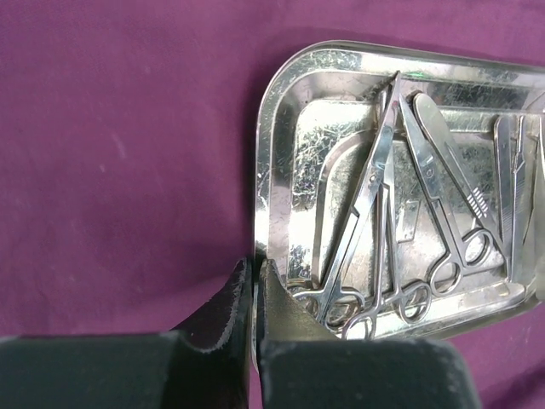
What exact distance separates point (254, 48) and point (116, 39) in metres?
0.048

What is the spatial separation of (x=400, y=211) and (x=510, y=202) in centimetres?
8.7

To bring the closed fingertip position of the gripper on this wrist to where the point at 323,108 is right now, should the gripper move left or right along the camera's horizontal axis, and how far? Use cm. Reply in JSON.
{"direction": "right", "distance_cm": 2.7}

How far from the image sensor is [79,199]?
0.392 feet

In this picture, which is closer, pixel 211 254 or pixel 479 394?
pixel 211 254

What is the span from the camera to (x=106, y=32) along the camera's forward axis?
0.351ft

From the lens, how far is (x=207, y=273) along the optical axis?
0.148 meters

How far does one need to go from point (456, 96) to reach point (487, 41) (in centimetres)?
3.5

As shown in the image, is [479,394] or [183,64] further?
[479,394]

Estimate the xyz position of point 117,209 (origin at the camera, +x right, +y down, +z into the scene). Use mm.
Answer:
(-61, 1, 125)

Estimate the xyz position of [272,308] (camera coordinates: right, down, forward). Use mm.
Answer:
(-2, 27, 88)

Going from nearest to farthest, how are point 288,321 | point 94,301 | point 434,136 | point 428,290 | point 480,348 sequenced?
1. point 288,321
2. point 94,301
3. point 434,136
4. point 428,290
5. point 480,348

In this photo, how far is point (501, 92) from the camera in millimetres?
173

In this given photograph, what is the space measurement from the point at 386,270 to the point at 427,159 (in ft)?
0.205

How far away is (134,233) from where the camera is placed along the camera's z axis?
0.131 meters

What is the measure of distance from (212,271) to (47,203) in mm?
68

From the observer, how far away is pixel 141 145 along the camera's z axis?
4.78 inches

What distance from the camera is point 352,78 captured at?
138mm

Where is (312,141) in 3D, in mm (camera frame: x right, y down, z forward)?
(15, -28, 142)

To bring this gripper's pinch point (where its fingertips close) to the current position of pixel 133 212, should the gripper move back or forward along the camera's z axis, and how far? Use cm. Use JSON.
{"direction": "back", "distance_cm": 2.0}

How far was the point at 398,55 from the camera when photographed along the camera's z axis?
14.1 centimetres

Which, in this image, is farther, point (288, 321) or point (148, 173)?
point (148, 173)

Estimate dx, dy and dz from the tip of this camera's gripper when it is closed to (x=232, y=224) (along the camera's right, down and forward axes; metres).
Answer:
(-0.012, -0.017, -0.003)

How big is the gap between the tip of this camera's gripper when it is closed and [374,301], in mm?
76

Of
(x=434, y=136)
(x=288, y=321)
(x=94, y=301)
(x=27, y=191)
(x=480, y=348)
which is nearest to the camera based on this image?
(x=288, y=321)

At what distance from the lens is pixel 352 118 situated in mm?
146

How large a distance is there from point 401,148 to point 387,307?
9.1cm
